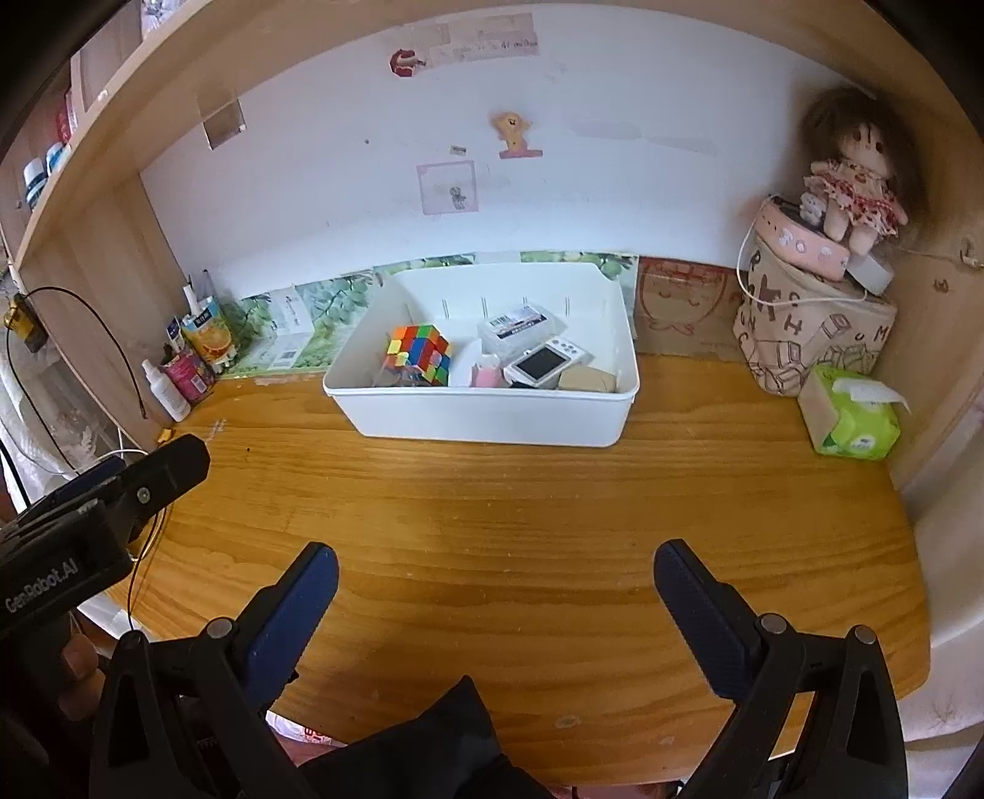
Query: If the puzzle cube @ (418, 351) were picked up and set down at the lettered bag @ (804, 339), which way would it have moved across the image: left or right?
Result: Right.
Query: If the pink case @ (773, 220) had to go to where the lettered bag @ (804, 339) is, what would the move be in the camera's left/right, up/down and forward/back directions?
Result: Right by 0.039 m / down by 0.134 m / forward by 0.027 m.
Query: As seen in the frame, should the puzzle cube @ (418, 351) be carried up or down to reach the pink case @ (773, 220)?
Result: Up.
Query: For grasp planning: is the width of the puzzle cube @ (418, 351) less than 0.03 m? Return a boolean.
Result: False
